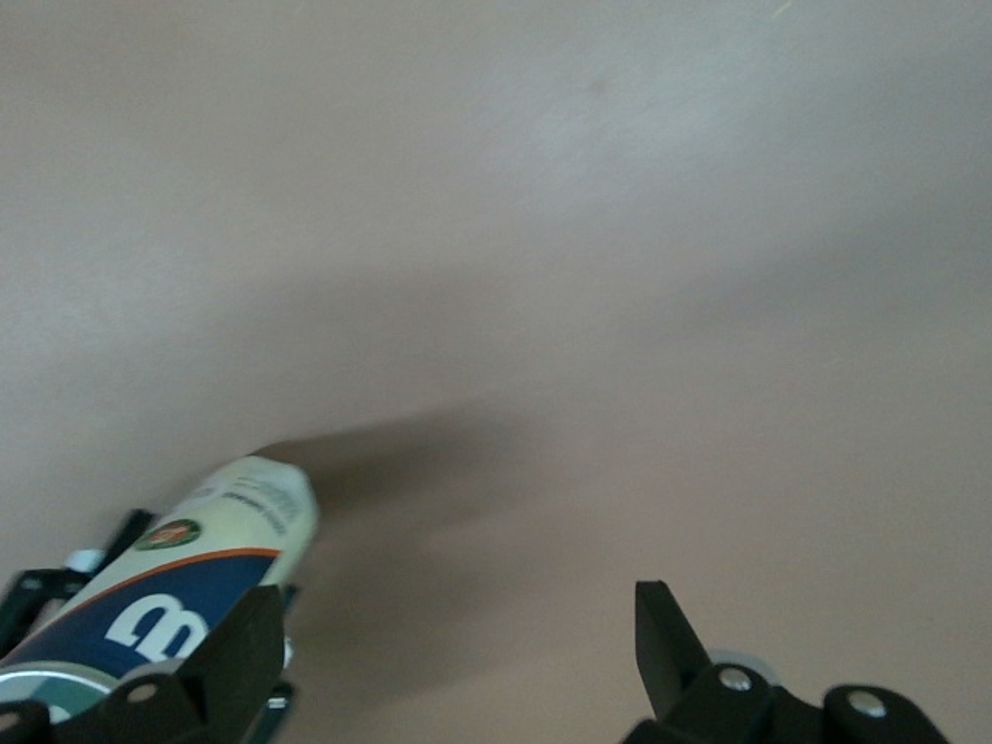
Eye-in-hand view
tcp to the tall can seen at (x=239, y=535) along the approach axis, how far 0.129 meters.
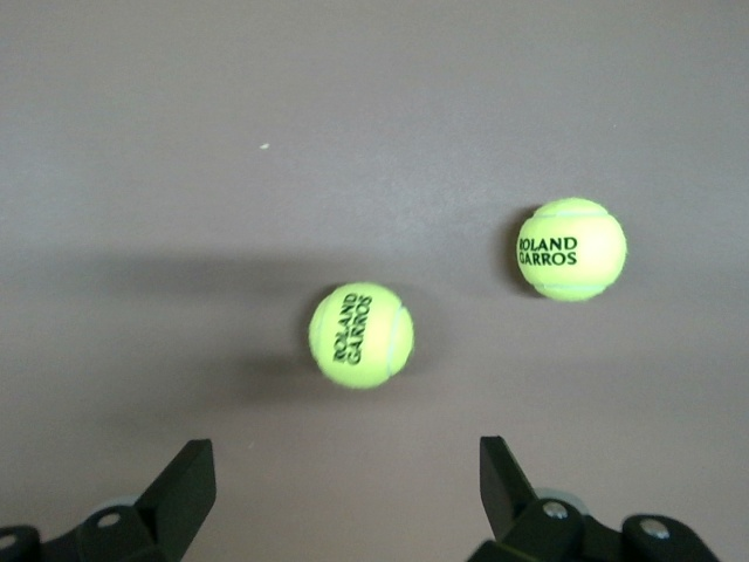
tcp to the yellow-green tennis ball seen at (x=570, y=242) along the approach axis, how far 0.121 meters.
